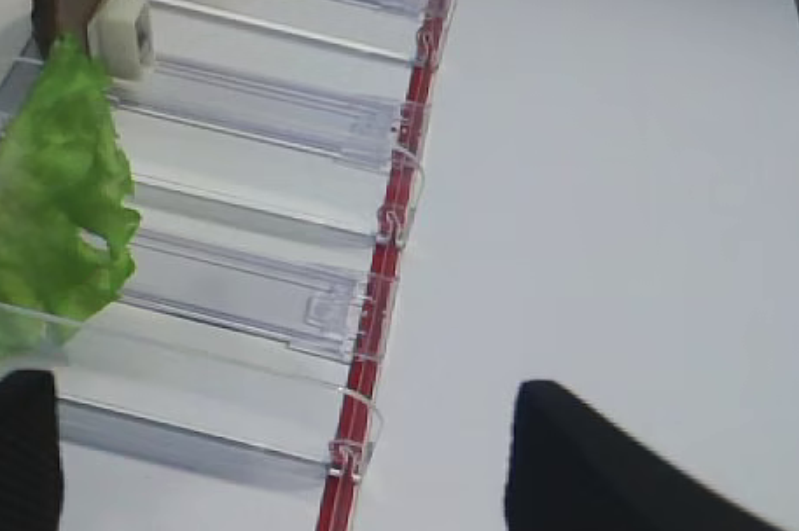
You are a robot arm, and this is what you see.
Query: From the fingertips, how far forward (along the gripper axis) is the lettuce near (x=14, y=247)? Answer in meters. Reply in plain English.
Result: Approximately 0.162 meters.
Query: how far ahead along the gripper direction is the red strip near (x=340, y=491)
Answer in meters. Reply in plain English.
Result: 0.137 meters more.
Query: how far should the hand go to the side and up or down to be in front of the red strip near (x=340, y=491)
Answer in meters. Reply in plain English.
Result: Needs 0.016 meters right and 0.120 meters down to point at the red strip near (x=340, y=491).
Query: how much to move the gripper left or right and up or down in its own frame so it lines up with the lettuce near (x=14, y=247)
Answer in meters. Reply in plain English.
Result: The alignment correction needed for the lettuce near (x=14, y=247) in gripper coordinates is 0.093 meters left and 0.039 meters down.
